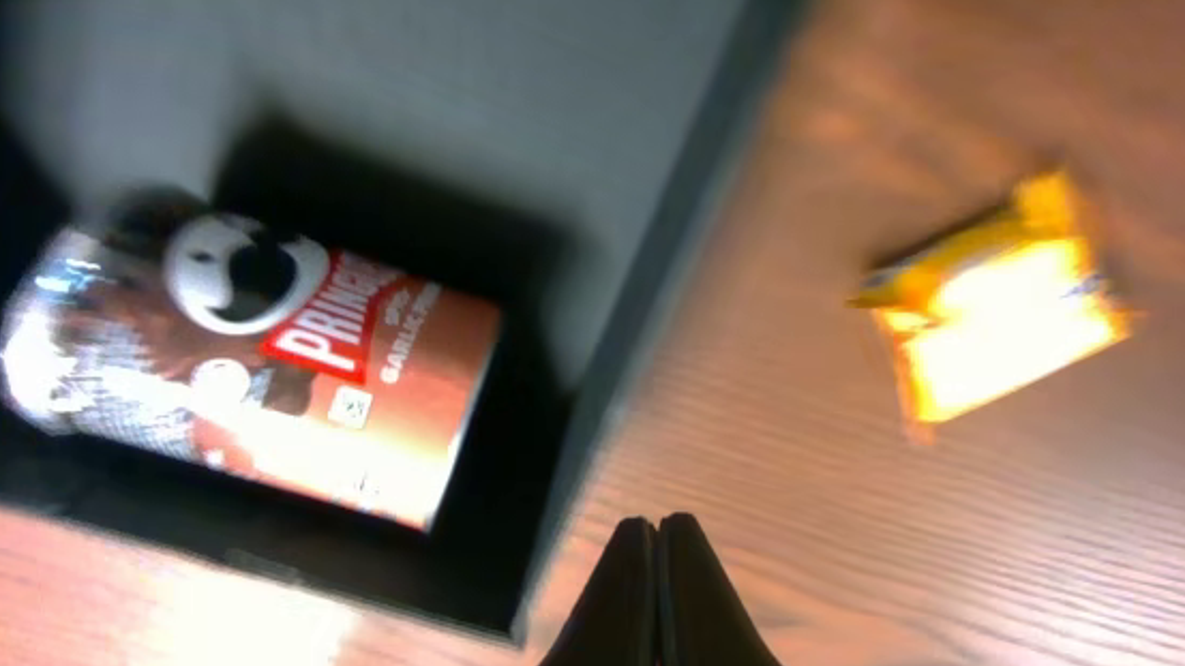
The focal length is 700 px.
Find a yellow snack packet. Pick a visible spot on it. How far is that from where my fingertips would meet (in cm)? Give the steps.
Where the fingertips would meet: at (645, 568), depth: about 9.5 cm
Yellow snack packet: at (993, 307), depth: about 20.4 cm
Forward = object depth - fingertip depth = 20.4 - 9.5 = 10.9 cm
Right of the fingertips: about 10.2 cm
Down from the fingertips: about -3.7 cm
Distance = sqrt(forward^2 + right^2 + down^2) = sqrt(10.9^2 + 10.2^2 + (-3.7)^2) = 15.4 cm
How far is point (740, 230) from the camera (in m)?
0.22
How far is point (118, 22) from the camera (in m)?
0.19
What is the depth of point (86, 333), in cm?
15.8
